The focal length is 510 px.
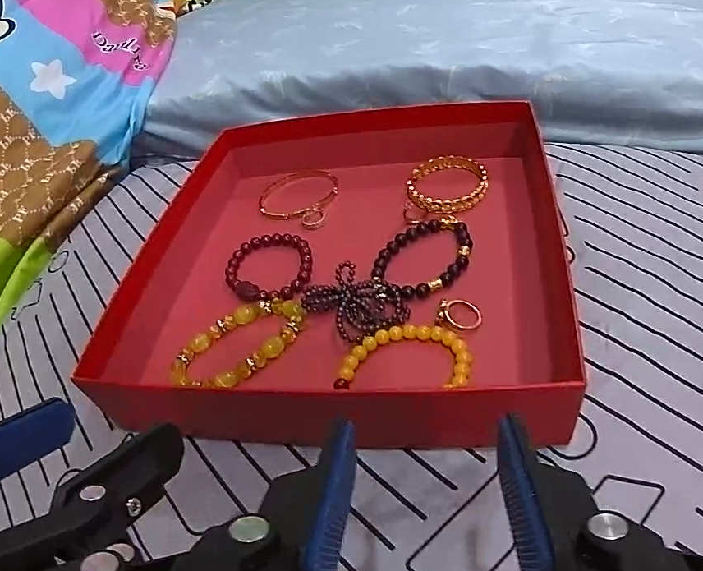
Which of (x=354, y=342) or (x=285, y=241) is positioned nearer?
(x=354, y=342)

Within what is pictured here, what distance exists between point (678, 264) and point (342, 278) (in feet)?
0.662

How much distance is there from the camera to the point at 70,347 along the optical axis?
1.058ft

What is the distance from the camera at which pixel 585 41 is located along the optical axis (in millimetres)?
445

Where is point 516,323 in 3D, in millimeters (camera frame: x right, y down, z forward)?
(86, 19, 255)

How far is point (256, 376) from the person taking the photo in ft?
0.880

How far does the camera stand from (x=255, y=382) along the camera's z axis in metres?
0.265

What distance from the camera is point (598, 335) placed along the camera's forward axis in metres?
0.238

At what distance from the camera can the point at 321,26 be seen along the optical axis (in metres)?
0.593

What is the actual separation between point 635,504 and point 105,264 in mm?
397

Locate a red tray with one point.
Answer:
(333, 407)

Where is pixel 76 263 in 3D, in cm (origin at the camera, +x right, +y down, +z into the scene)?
(-24.0, -2.1, 39.7)

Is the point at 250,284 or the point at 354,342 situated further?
the point at 250,284

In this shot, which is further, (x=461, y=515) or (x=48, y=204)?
(x=48, y=204)

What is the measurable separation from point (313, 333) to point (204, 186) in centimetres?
15.7

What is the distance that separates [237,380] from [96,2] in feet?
2.126

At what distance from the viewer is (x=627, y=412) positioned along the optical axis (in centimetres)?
20.4

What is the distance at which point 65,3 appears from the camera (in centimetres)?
54.3
